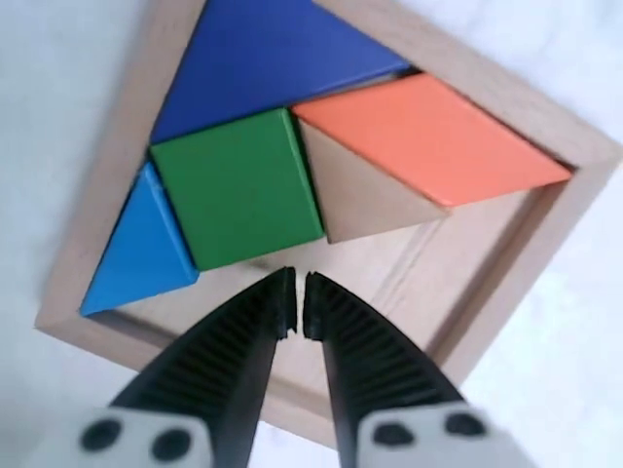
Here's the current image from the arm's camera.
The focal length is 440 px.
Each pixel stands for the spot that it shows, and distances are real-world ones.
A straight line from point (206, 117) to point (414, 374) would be 8 cm long.
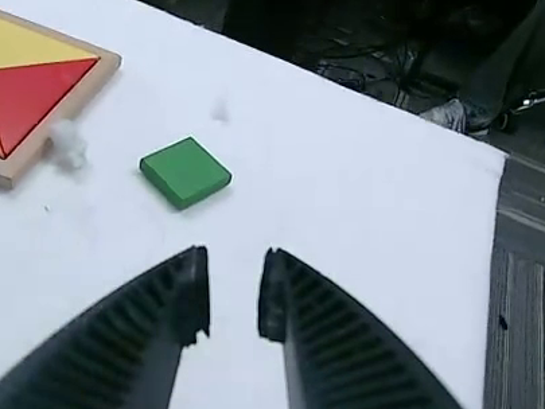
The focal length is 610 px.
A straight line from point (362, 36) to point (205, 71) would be 163 cm long.
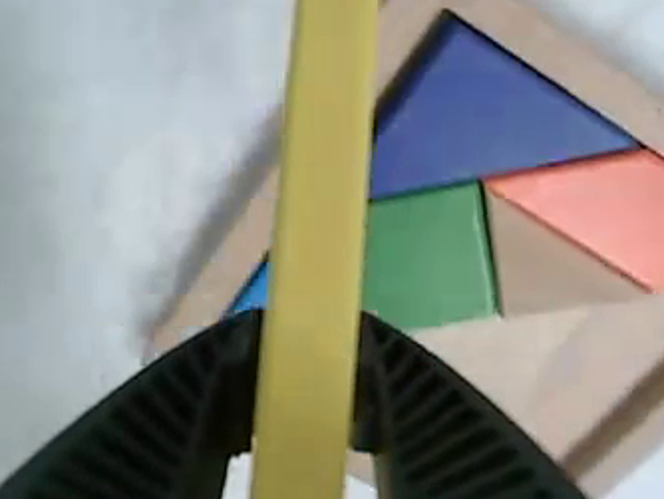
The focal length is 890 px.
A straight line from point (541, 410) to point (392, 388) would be 12 cm long.
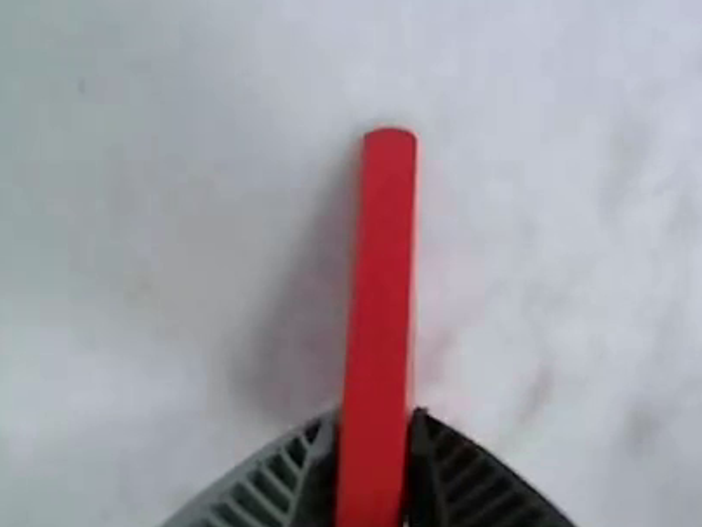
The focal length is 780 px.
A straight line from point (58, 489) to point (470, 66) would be 10 cm long.
